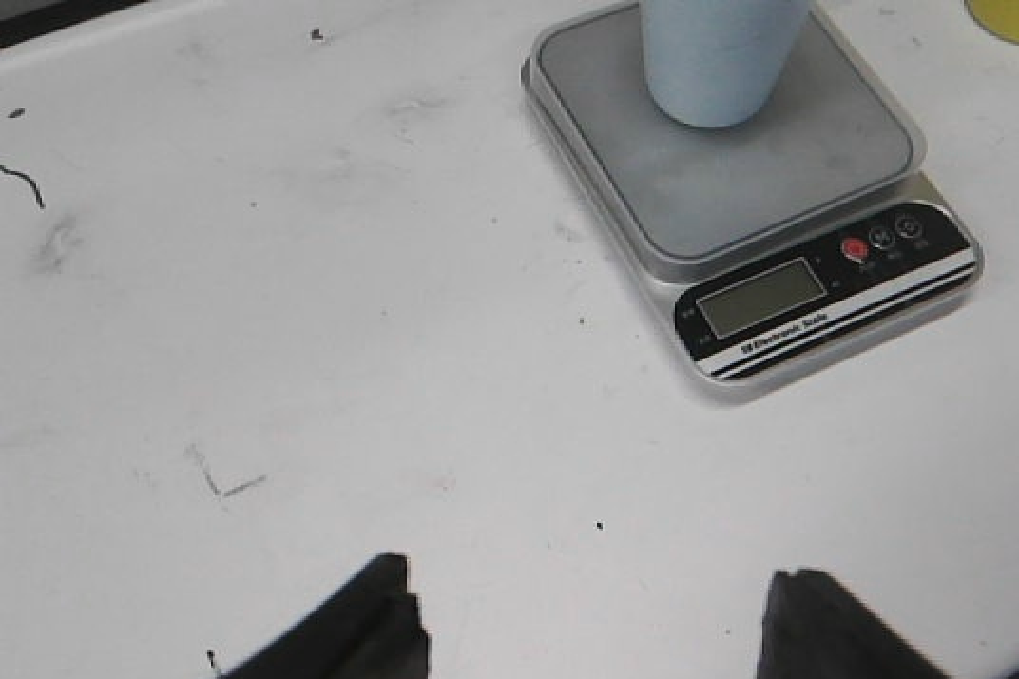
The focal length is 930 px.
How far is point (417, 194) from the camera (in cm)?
44.1
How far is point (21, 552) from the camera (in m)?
0.36
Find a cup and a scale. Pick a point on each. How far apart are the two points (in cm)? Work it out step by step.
Cup: at (715, 56), depth ≈ 36.8 cm
Scale: at (788, 238), depth ≈ 40.7 cm
Difference across the image ≈ 7.4 cm
Depth difference = 40.7 − 36.8 = 3.9 cm
Total distance = √(difference across the image² + depth difference²) = √(7.4² + 3.9²) = 8.4 cm
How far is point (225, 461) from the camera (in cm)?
38.0
